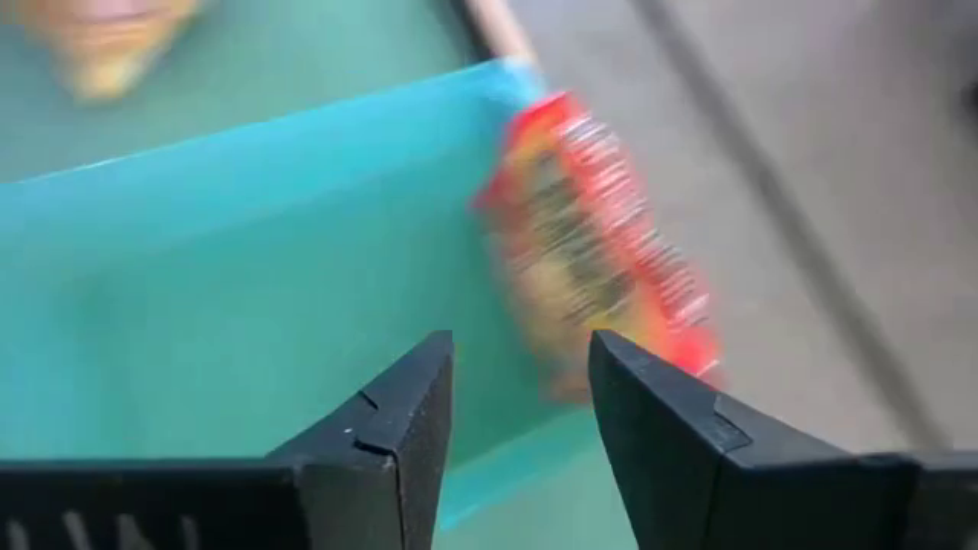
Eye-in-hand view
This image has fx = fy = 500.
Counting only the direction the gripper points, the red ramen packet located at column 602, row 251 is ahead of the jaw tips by 105 millimetres.
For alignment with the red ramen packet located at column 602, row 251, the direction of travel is right.
